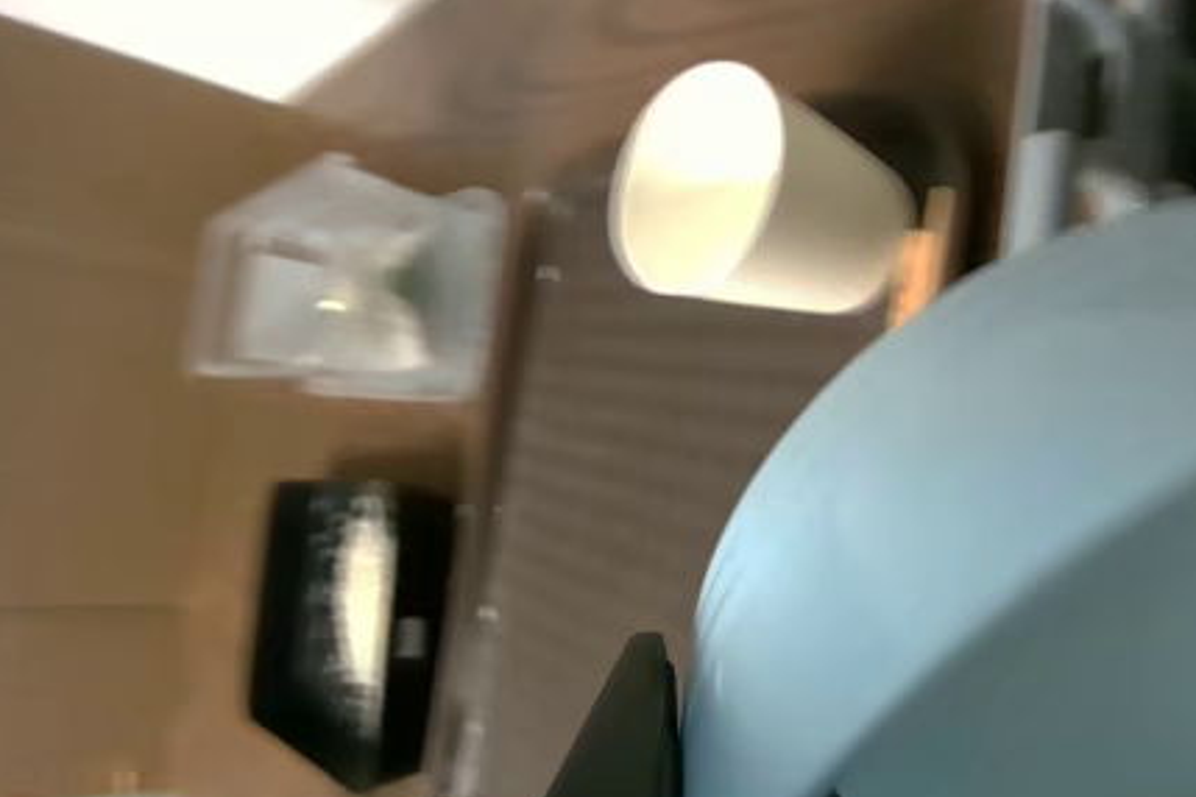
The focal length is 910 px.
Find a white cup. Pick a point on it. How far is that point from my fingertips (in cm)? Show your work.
Where the fingertips would meet: at (669, 709), depth ~ 9.5 cm
White cup: at (765, 213), depth ~ 26.1 cm
Forward = object depth - fingertip depth = 26.1 - 9.5 = 16.6 cm
Right of the fingertips ~ 2.7 cm
Down from the fingertips ~ -8.2 cm
Total distance = sqrt(forward**2 + right**2 + down**2) = sqrt(16.6**2 + 2.7**2 + (-8.2)**2) = 18.7 cm
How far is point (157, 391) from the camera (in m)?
1.018
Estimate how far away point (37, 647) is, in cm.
95.6
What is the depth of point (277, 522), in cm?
74.3
